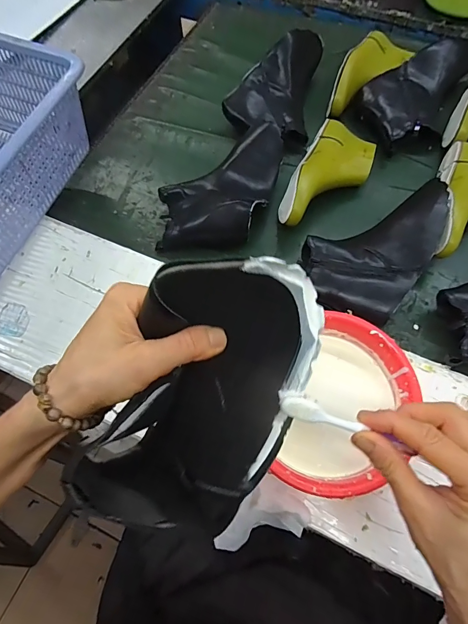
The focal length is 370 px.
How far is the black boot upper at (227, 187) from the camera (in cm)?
61.5
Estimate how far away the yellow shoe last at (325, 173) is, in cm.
61.3
